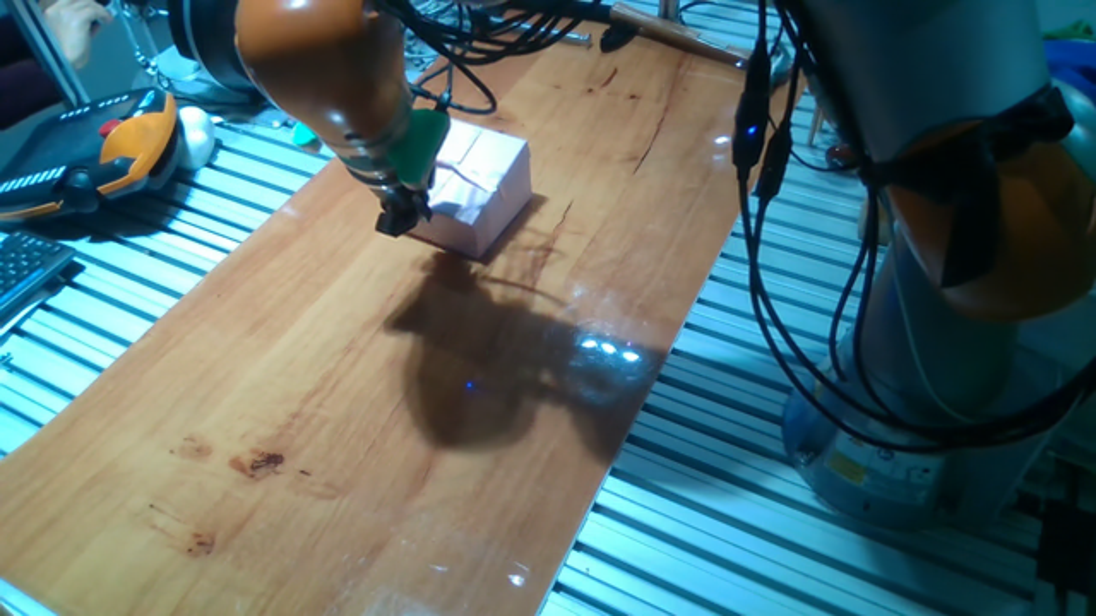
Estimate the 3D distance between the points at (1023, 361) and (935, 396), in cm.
7.9
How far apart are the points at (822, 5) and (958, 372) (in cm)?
33.8
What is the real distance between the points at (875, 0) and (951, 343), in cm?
31.9
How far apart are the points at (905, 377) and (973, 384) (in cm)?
5.2
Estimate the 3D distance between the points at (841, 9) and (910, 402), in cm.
34.9
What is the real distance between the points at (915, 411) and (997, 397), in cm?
6.4
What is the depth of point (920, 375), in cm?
65.7
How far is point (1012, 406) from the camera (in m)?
0.668
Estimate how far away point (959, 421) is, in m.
0.663
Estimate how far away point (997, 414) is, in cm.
66.4
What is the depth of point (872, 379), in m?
0.683
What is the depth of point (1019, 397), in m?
0.668
